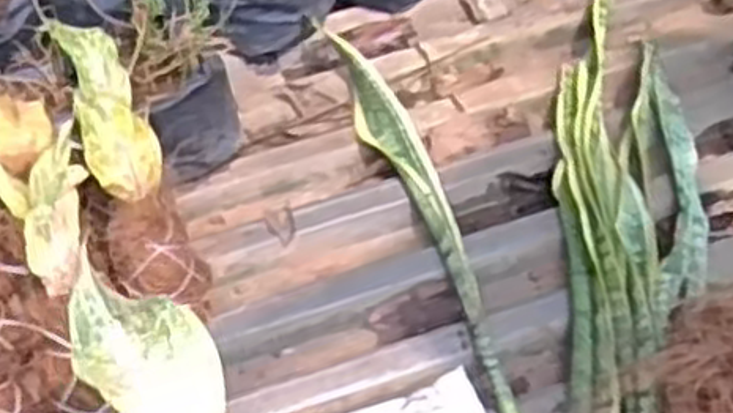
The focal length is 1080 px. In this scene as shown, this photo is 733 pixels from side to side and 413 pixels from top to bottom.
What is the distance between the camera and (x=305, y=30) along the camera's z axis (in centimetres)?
109.3

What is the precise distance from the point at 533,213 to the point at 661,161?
12.2 centimetres

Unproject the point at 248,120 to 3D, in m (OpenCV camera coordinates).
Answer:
(-0.116, -0.084, 1.048)

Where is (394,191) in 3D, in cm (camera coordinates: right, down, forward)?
(2.5, -1.4, 98.1)

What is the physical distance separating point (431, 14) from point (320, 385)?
18.10 inches

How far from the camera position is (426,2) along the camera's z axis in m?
1.14

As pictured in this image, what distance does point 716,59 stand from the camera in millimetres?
1097

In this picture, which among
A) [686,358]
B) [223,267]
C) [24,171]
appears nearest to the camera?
[686,358]

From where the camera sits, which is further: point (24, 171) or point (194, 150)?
point (194, 150)

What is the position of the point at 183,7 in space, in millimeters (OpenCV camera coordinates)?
(-168, -183, 978)

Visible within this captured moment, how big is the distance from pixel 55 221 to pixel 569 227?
0.43 metres

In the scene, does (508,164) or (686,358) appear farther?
(508,164)

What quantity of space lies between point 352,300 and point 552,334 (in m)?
0.17

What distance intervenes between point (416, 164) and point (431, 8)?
0.24 meters

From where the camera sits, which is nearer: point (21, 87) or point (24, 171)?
point (24, 171)

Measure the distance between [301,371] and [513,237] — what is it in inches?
9.02

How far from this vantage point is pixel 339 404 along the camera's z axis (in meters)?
0.85

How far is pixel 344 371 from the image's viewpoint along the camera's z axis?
864mm

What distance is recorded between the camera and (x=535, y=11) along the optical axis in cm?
114.4

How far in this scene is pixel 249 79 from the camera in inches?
42.78

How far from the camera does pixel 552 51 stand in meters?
1.12

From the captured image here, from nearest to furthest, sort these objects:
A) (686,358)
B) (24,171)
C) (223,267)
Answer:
(686,358), (24,171), (223,267)

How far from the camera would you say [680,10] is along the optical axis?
1129 mm
